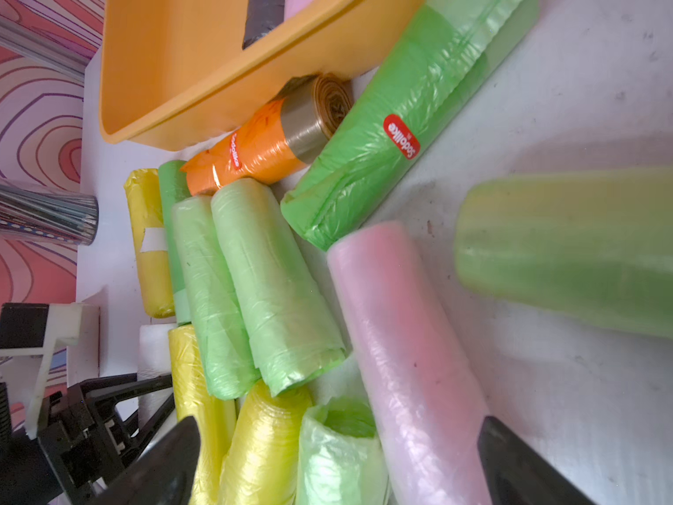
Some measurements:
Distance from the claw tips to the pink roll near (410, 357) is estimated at 0.048 m.
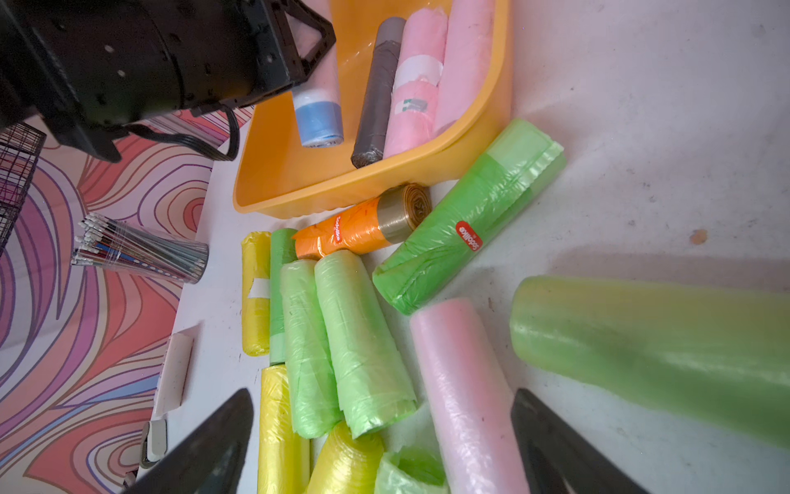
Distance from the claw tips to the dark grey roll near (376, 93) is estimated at 0.272 m.
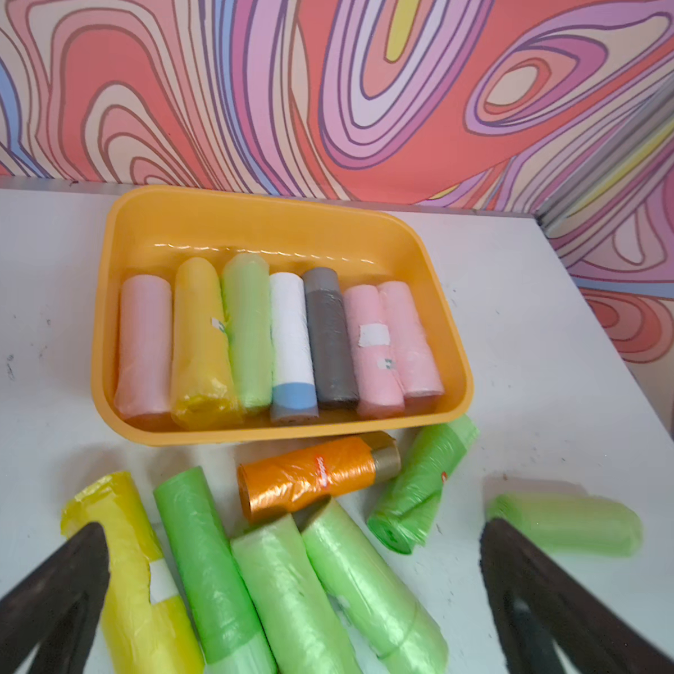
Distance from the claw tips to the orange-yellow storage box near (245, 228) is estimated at 0.378 m.
